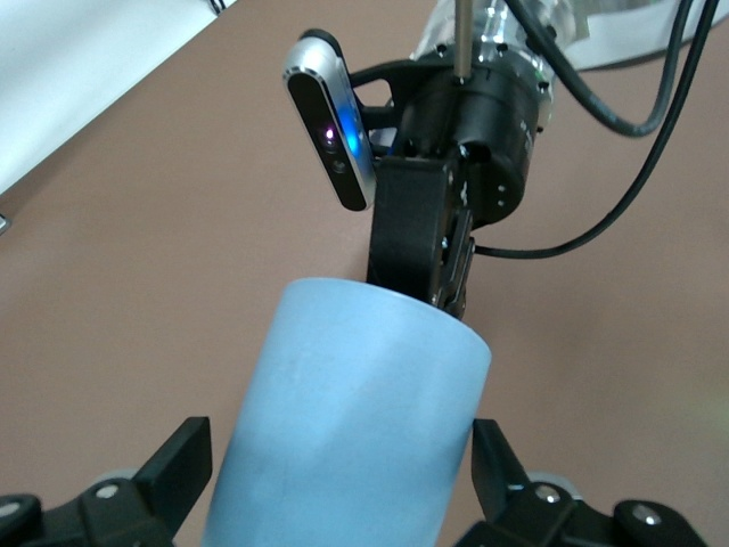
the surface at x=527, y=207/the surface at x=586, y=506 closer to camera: surface at x=586, y=506
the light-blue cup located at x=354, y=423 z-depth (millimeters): 122
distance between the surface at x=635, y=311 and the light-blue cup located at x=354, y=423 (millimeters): 600
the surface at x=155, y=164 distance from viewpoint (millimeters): 570
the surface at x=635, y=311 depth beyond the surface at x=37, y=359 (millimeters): 114
